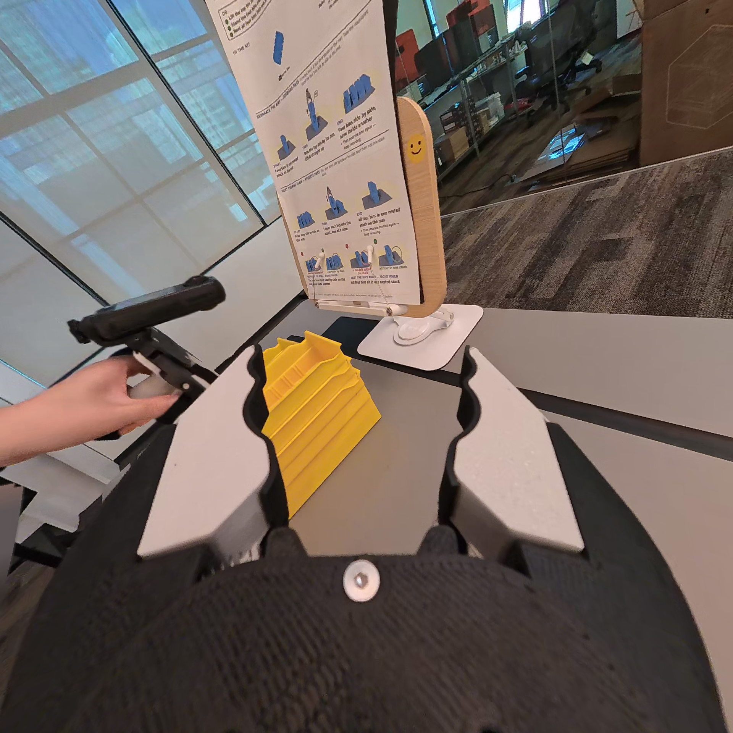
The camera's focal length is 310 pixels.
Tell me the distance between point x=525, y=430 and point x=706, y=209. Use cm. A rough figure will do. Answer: 220 centimeters.
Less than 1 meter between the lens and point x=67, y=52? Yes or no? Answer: No.
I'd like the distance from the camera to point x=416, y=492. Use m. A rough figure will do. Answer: 0.37 meters.
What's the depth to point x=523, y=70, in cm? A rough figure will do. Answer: 391 centimeters.
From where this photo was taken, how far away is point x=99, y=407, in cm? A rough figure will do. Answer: 28 centimeters.
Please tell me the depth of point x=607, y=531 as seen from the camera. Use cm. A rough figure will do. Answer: 6 centimeters.
